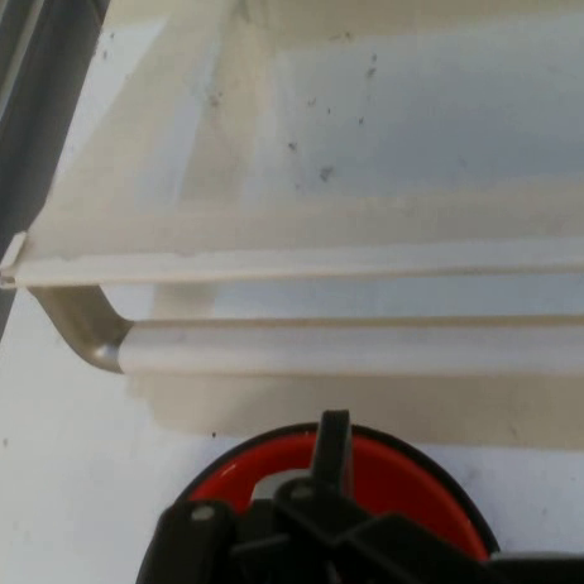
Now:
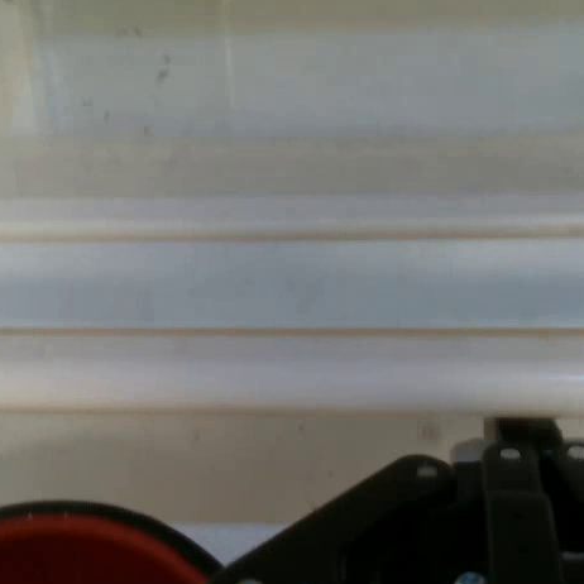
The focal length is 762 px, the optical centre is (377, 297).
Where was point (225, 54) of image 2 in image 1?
[422, 49]
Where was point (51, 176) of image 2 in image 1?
[289, 166]
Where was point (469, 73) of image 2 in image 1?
out of view
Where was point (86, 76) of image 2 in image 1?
[310, 78]
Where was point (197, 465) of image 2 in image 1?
[416, 396]
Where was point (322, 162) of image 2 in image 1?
[508, 140]
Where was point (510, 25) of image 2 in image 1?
out of view
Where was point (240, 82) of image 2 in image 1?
[435, 73]
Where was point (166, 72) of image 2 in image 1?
[373, 69]
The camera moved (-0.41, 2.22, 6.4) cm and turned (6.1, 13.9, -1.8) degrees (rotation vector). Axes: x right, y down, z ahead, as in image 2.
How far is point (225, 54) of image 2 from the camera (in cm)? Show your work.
In image 1: (422, 49)
Lens distortion: small
Corrected for the turn = (422, 49) rotated by (-6.1, -13.9, 1.8) degrees = (243, 132)
Parallax in y = 132 - 54 = 78 px
Pixels from centre = 132 - 297 = -165 px
Depth = (focal length × move down - pixels from centre × move ahead) / parallax = (762 × 2.22 - (-165) × 6.4) / 78 = (1691.64 - (-1056)) / 78 = 2747.64 / 78 = 35.2 cm
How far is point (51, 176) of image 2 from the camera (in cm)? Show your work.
In image 1: (289, 166)
Lens distortion: small
Corrected for the turn = (289, 166) rotated by (-6.1, -13.9, 1.8) degrees = (98, 238)
Parallax in y = 238 - 176 = 62 px
Pixels from centre = 238 - 297 = -59 px
Depth = (focal length × move down - pixels from centre × move ahead) / parallax = (762 × 2.22 - (-59) × 6.4) / 62 = (1691.64 - (-377.6)) / 62 = 2069.24 / 62 = 33.4 cm
